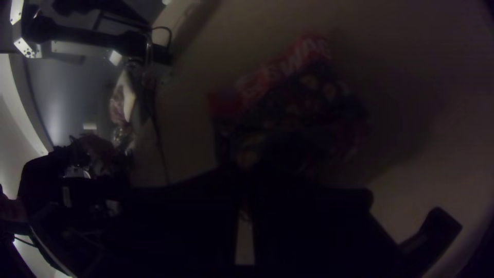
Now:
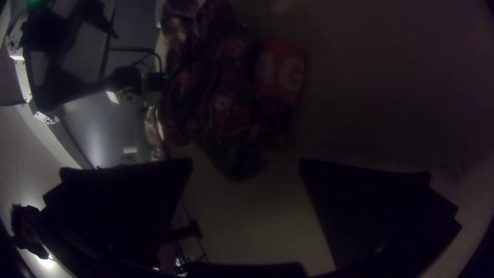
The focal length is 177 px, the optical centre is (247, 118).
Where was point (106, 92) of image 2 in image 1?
[112, 51]
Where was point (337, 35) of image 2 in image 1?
[356, 55]
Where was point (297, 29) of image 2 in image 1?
[330, 42]
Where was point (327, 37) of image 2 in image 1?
[350, 54]
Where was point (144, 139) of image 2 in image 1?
[108, 117]
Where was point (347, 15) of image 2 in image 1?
[365, 45]
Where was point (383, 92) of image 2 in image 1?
[379, 93]
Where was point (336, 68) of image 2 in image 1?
[353, 74]
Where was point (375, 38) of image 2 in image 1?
[379, 62]
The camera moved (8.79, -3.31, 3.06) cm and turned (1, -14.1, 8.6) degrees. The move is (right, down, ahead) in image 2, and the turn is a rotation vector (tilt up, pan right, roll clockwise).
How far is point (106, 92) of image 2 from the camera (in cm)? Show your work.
Same point in image 1: (112, 51)
Lens distortion: too large to triangulate
Depth by eye ≈ 29.9 cm
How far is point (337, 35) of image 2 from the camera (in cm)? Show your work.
Same point in image 1: (356, 55)
Lens distortion: too large to triangulate
Depth by eye ≈ 10.3 cm
